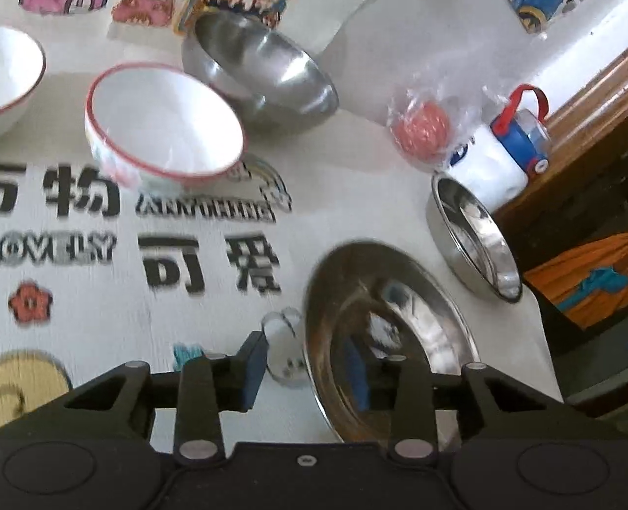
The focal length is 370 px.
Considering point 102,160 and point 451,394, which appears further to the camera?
point 102,160

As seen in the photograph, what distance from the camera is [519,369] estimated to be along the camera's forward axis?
33.6 centimetres

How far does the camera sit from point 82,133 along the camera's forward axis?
0.166 metres

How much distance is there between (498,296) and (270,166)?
0.247m

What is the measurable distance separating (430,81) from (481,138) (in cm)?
9.8

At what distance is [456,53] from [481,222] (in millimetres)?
210

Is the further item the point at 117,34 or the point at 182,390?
the point at 117,34

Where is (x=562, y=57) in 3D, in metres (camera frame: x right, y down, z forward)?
(0.392, -0.310, 0.415)

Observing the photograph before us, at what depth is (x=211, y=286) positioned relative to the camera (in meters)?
0.175

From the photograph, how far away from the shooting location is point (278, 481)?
0.052m

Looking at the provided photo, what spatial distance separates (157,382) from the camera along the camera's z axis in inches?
3.44

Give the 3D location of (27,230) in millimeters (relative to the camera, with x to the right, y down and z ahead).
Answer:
(-125, -11, 124)

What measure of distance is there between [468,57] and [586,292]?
0.844m

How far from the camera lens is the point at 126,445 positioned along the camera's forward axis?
2.15 inches

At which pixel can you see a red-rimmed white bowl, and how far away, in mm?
(163,128), 194 mm

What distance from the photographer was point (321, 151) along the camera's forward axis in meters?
0.312

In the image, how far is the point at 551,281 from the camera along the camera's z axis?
81.2 centimetres

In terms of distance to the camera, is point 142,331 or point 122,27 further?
point 122,27

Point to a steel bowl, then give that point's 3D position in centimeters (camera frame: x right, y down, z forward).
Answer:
(261, 69), at (-4.1, -14.7, 26.4)
